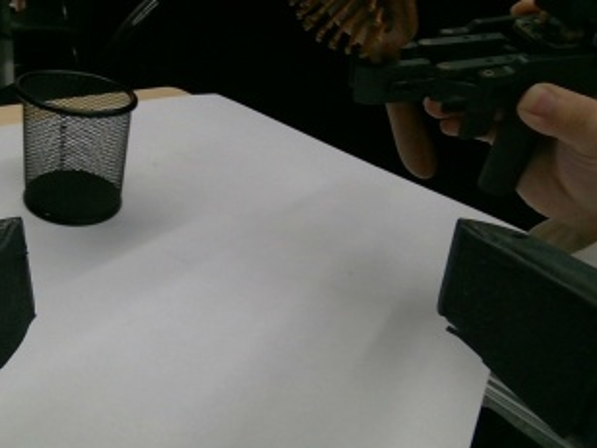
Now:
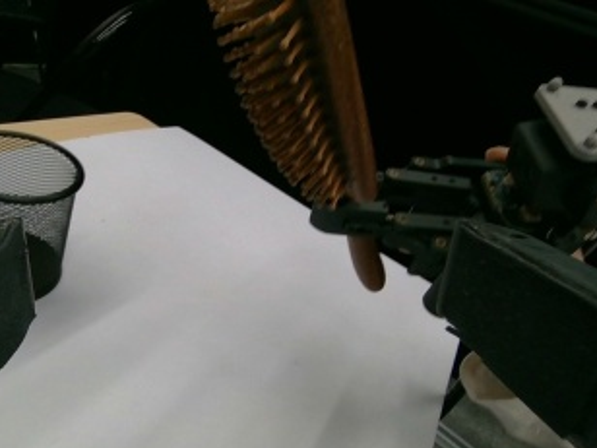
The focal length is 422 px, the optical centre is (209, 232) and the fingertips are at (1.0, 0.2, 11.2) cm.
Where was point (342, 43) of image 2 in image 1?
out of view
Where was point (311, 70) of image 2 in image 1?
out of view
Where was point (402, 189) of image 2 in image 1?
[436, 54]
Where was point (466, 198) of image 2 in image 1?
[501, 47]
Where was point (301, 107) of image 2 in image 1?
out of view
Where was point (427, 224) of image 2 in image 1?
[470, 64]
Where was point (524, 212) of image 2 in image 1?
[564, 32]
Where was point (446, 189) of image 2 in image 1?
[480, 42]
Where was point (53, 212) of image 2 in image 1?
[114, 128]
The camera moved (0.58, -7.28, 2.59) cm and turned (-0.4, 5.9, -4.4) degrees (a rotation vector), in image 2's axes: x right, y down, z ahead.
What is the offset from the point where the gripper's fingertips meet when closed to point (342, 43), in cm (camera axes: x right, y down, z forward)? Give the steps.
Same point in image 1: out of view, so can't triangulate
Depth ≈ 15.1 cm
Right of the camera = (x − centre x) × depth / focal length = (342 − 209) × 15.1 / 422 = 4.8 cm
Down from the camera = (y − centre y) × depth / focal length = (43 − 232) × 15.1 / 422 = -6.8 cm
From the fingertips = (right, down, depth) − fingertips = (4.8, -6.8, 15.1) − (1.0, 0.2, 11.2) = (3.8, -7.0, 3.9) cm
Between the fingers? no
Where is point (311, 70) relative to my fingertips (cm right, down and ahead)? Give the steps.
Same point in image 1: out of view, so can't triangulate
Depth ≈ 15.7 cm
Right of the camera = (x − centre x) × depth / focal length = (311 − 209) × 15.7 / 422 = 3.8 cm
Down from the camera = (y − centre y) × depth / focal length = (70 − 232) × 15.7 / 422 = -6.0 cm
From the fingertips = (right, down, depth) − fingertips = (3.8, -6.0, 15.7) − (1.0, 0.2, 11.2) = (2.8, -6.2, 4.5) cm
Between the fingers? no
